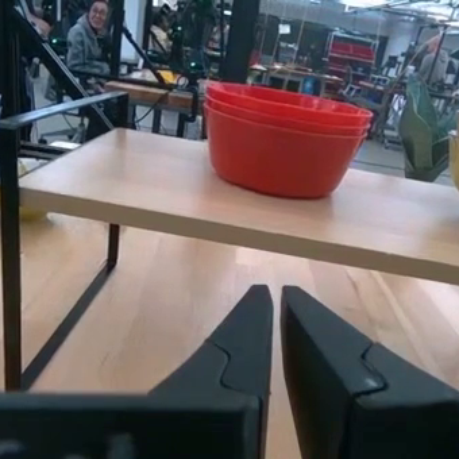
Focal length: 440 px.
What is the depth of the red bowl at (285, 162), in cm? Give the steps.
True span ≈ 9.7 cm
Edges: (209, 144), (344, 171)
Span in pixels = √((344 - 209)² + (171 - 144)²) = 138 px
Distance from the camera = focal length × true span / span in pixels = 440 × 9.7 / 138 = 30.9 cm
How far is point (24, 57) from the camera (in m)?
0.706
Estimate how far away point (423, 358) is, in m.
0.415
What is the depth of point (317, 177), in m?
0.299
